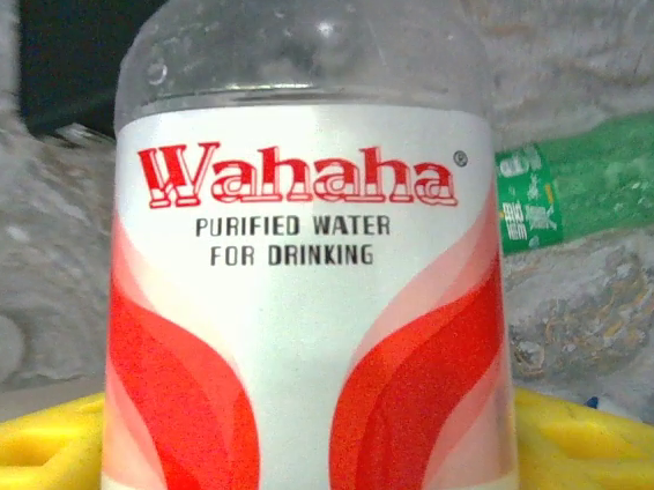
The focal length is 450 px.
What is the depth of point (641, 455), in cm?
6.1
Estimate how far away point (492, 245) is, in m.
0.067
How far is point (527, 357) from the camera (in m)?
0.282
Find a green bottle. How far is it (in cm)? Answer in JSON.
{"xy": [579, 185], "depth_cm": 23.1}
